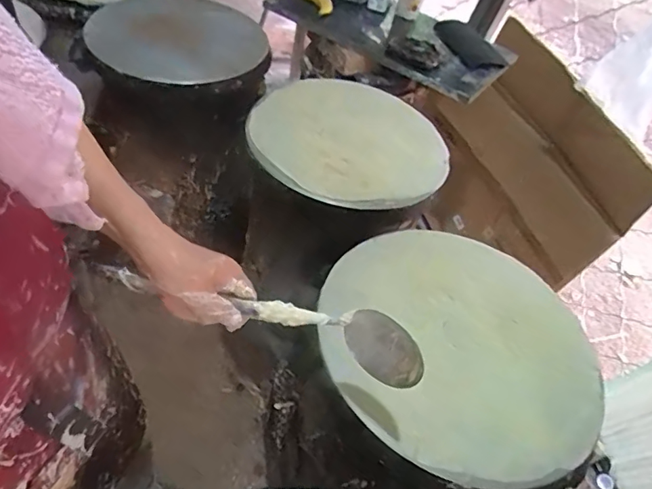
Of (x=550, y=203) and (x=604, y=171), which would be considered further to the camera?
(x=550, y=203)

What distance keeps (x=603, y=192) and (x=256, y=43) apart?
1050 mm

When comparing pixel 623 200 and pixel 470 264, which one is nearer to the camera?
pixel 470 264

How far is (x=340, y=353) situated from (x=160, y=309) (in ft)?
3.423

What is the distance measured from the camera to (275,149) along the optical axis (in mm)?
875

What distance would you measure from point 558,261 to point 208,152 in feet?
3.752

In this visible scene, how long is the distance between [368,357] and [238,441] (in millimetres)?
940

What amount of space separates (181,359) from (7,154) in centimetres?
133.8

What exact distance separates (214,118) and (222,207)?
0.219m

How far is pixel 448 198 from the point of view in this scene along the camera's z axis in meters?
1.806

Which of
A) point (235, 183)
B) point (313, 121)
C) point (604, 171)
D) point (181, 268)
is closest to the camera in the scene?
point (181, 268)

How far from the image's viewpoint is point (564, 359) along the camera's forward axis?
0.672 m

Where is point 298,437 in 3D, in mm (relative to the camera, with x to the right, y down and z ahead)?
(-49, 334, 836)

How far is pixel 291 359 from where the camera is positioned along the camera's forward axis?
116.4cm

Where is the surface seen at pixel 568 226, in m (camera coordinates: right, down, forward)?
(0.754, -0.056, 1.563)

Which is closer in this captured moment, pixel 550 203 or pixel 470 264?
pixel 470 264

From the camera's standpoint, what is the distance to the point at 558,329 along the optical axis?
70.8 centimetres

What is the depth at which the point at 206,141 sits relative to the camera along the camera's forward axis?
3.702ft

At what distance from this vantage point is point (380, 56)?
118.8 centimetres

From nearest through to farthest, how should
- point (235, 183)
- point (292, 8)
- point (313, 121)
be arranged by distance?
point (313, 121) < point (235, 183) < point (292, 8)

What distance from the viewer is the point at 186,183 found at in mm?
1191

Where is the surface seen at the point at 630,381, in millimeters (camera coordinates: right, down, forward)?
(765, 345, 1271)

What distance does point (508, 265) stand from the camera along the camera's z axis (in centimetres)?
77.5
